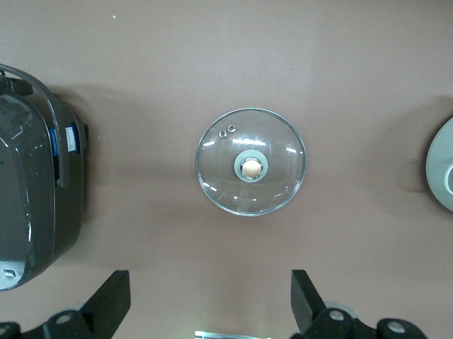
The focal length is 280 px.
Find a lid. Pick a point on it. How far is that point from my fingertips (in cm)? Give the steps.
Where the fingertips would meet: pixel (211, 276), depth ≈ 16.4 cm
Lid: pixel (250, 152), depth ≈ 57.2 cm
Ahead = object depth - fingertip depth = 57.2 - 16.4 = 40.8 cm
Right of the fingertips ≈ 5.7 cm
Down from the fingertips ≈ -10.5 cm
Straight-line distance = √(ahead² + right² + down²) = √(40.8² + 5.7² + (-10.5)²) = 42.5 cm
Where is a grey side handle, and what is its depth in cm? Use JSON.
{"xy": [54, 105], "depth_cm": 45.0}
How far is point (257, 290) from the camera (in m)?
0.660
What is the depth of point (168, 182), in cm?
60.9
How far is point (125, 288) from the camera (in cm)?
14.7
